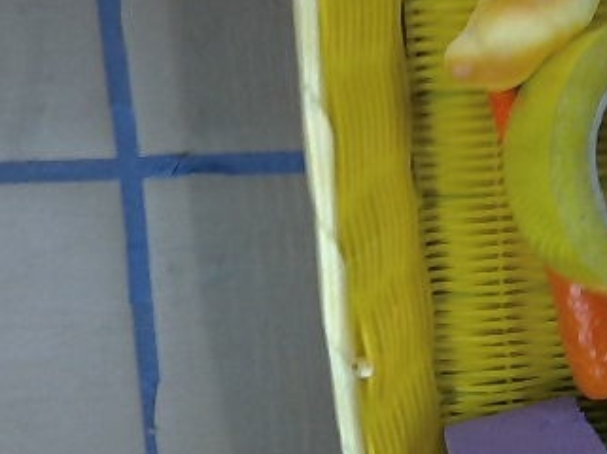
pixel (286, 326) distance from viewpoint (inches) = 15.8
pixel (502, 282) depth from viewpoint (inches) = 14.6
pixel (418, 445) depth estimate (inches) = 14.5
